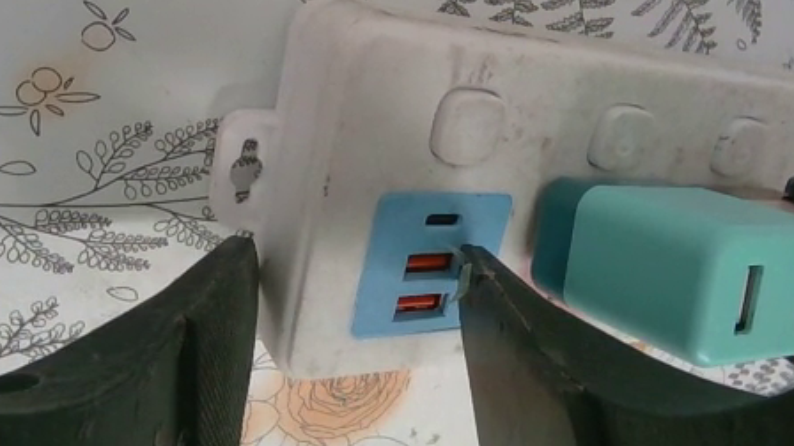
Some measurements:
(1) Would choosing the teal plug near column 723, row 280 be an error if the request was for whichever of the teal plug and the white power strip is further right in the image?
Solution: no
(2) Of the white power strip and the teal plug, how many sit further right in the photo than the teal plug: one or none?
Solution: none
